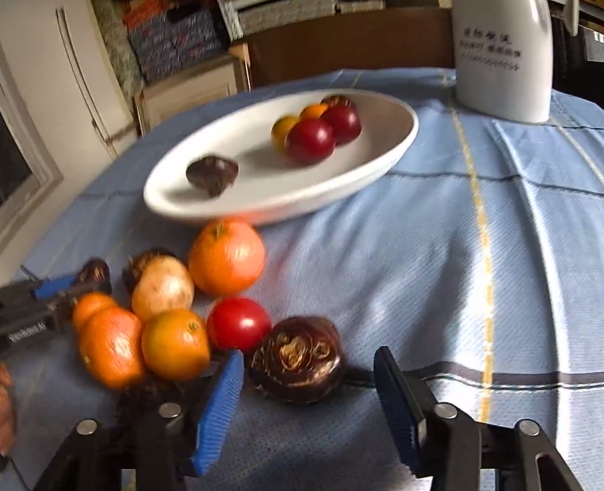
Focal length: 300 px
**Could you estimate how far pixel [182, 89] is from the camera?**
About 45.1in from the camera.

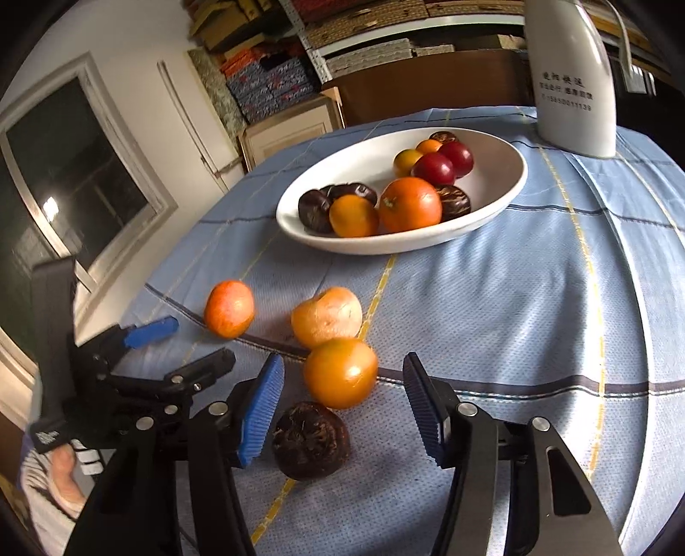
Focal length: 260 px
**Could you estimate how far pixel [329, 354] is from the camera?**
About 4.9in from the camera.

